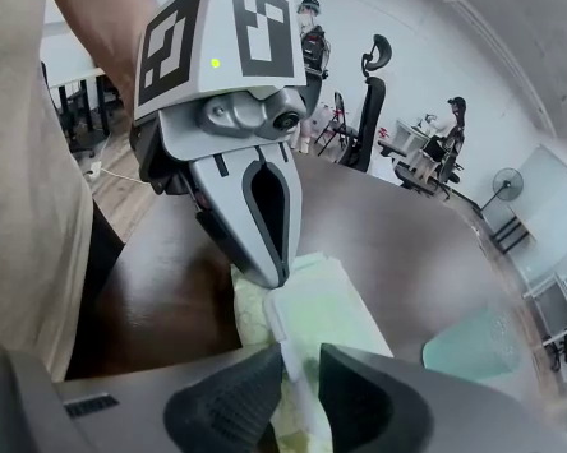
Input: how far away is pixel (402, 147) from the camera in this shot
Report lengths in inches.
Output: 113.8 in.
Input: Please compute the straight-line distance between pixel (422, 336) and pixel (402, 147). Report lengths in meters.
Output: 3.621 m.
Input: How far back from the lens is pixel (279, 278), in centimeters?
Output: 13.8 cm.
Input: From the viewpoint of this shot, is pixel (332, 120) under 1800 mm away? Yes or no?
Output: No.
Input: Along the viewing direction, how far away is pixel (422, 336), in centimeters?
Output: 19.1 cm.
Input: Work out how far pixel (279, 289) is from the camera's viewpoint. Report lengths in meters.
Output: 0.141 m.
